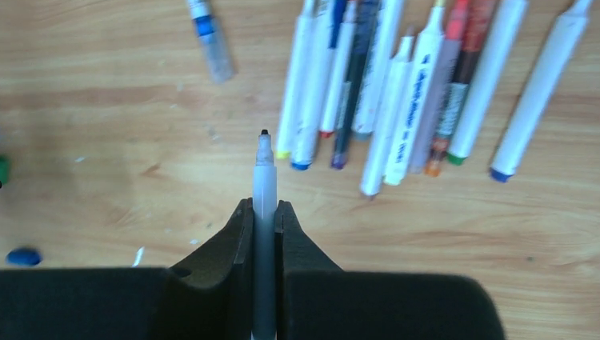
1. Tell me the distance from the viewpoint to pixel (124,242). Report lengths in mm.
About 319 millimetres.
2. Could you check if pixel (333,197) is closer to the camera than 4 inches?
No
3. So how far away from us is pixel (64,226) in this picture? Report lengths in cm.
33.2 centimetres from the camera.
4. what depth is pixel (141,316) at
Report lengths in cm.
Somewhere near 3.1 centimetres.
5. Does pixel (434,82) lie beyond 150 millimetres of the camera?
Yes
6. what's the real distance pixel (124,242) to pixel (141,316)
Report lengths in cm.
~33.1 centimetres
